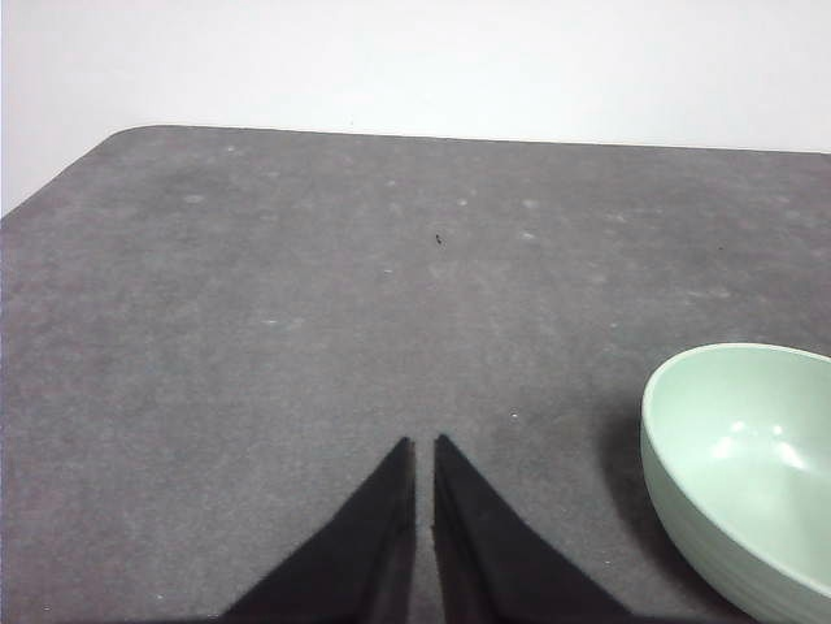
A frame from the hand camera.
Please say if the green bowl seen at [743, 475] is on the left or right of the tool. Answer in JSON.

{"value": "right"}

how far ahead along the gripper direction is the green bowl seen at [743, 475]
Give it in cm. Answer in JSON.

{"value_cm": 12.5}

